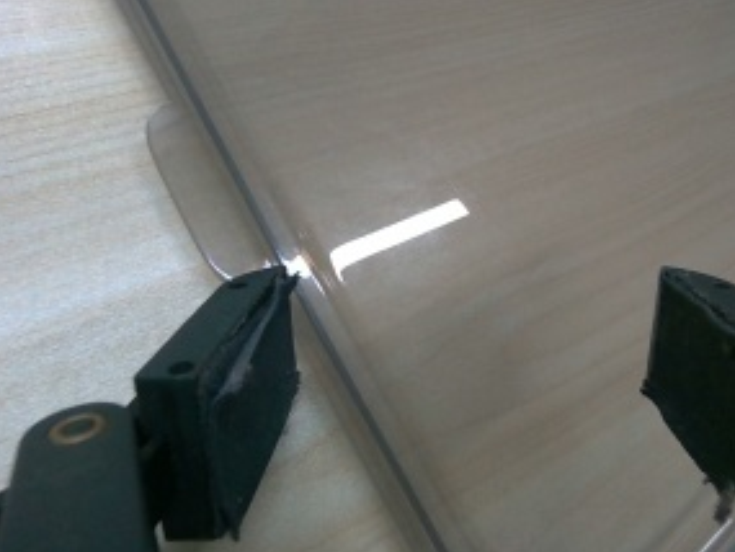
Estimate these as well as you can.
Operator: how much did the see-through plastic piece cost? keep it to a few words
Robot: can't tell from a photo
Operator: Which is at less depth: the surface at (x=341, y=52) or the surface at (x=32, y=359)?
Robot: The surface at (x=32, y=359)
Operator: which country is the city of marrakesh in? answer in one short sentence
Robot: marrakesh is in morocco.
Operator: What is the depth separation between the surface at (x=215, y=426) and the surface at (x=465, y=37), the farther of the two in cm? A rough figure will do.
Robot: 11 centimetres
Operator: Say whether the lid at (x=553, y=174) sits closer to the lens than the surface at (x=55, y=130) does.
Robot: No
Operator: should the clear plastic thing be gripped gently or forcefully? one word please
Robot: gently
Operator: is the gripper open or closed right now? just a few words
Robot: it's open
